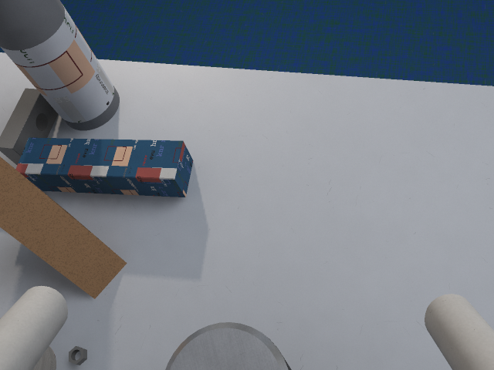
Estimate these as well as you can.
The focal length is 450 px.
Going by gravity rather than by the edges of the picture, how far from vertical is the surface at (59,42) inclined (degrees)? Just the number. 0
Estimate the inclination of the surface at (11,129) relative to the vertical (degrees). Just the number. 90
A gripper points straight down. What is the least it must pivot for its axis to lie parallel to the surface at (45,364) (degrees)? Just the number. 10
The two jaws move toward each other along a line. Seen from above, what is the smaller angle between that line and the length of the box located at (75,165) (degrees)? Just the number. 6
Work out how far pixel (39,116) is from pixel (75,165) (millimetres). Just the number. 109
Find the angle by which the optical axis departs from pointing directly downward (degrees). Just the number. 29
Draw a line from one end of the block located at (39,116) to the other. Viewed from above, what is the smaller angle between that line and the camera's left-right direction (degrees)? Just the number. 78
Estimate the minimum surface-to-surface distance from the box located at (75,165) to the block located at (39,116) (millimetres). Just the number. 11
